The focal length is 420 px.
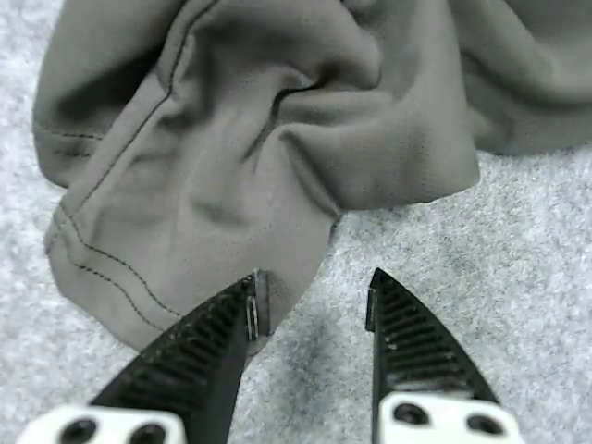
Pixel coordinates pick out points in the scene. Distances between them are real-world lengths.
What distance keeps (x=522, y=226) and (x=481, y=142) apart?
3.4 centimetres

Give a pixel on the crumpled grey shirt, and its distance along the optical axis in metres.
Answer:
(259, 138), 0.121 metres

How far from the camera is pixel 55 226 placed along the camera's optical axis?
12.7 cm

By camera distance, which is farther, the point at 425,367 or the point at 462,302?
the point at 462,302

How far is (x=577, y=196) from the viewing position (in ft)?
0.50

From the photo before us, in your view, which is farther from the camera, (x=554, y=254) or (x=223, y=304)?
(x=554, y=254)

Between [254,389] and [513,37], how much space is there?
137mm

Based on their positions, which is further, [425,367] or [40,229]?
[40,229]

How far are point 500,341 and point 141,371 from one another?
0.13 m

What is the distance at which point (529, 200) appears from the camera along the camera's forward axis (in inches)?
5.88

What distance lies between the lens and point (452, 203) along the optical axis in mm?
147

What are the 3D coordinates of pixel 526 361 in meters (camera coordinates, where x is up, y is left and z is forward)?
(-0.053, -0.088, 0.155)

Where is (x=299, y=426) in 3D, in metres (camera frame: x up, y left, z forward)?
(-0.073, -0.005, 0.146)

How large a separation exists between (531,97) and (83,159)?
0.452ft

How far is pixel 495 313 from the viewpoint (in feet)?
0.50

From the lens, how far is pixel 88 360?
0.14 metres

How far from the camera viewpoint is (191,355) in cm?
9.3

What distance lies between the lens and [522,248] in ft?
0.49
